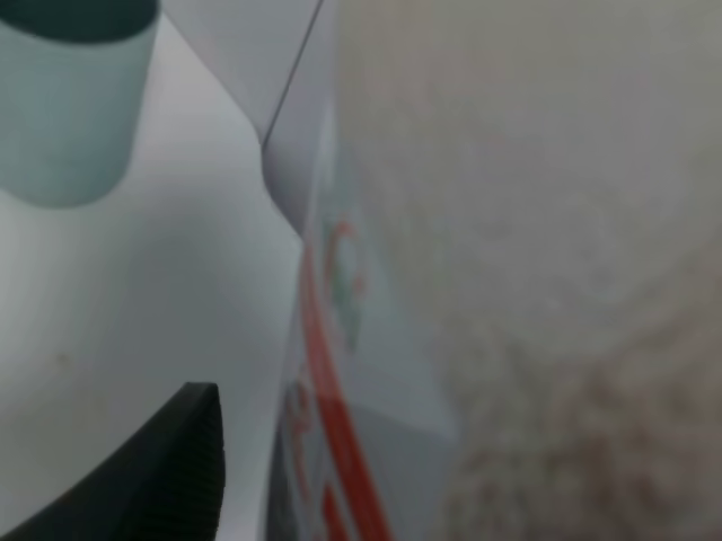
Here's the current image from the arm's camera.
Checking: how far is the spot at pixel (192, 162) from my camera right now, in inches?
roughly 14.7 in

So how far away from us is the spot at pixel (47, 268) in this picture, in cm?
roughly 29.5 cm

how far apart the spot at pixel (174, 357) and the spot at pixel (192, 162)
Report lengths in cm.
roughly 12.2 cm

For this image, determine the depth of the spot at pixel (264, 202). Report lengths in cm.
roughly 37.8 cm

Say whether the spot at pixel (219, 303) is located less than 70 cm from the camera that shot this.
yes

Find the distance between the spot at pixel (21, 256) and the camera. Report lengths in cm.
roughly 29.3 cm

